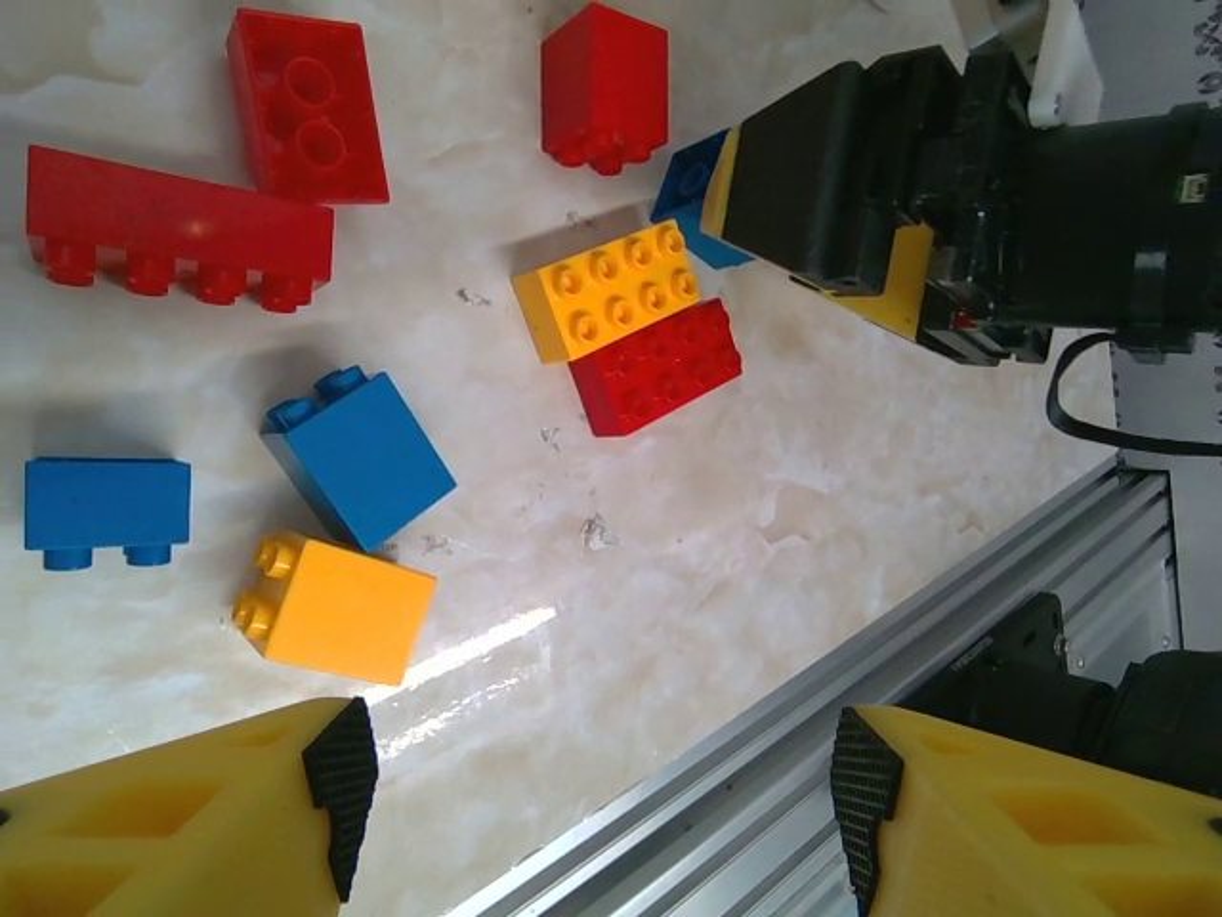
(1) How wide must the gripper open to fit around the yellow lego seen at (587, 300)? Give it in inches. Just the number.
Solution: 1.2
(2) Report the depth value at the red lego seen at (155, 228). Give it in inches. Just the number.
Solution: 6.7
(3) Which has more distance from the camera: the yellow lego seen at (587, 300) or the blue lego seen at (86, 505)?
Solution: yellow lego
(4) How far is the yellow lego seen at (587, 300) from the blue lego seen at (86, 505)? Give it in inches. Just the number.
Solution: 6.1
